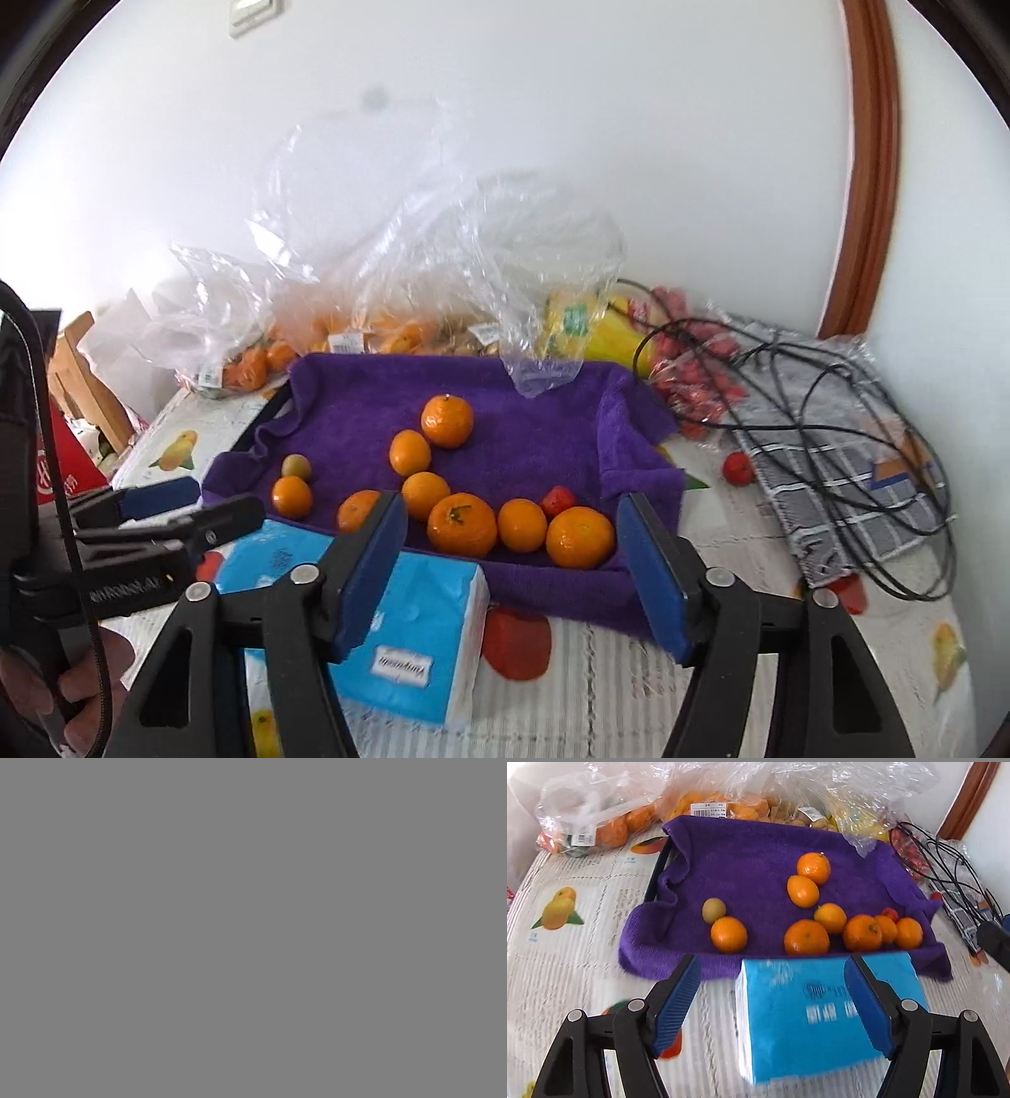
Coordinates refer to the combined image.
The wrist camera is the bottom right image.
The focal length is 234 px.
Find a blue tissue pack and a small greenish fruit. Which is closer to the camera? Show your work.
Blue tissue pack: at (815, 1017), depth ≈ 13.5 cm
Small greenish fruit: at (714, 909), depth ≈ 21.9 cm
Comparison: 13.5 < 21.9
Answer: blue tissue pack
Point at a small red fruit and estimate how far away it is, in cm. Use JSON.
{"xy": [890, 913], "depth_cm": 26.5}
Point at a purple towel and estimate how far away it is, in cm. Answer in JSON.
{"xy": [747, 860], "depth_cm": 30.3}
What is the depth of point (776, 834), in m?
0.326
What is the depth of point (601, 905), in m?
0.215
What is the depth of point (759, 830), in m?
0.318
